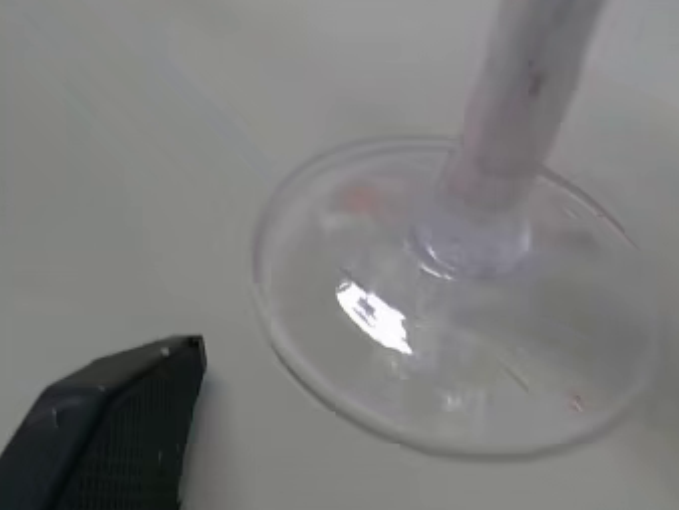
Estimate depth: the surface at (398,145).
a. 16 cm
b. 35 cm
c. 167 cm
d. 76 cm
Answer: a.
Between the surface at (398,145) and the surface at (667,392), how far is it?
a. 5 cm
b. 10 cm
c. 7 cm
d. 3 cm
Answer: c.
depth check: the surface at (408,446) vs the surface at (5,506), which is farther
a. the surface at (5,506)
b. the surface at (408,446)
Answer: b.
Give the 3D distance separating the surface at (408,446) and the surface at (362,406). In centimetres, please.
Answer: 1 cm
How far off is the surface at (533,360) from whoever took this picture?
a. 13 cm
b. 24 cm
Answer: a.
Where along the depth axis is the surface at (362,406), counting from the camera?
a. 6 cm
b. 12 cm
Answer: b.
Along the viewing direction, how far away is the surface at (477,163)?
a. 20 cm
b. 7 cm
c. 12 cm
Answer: c.
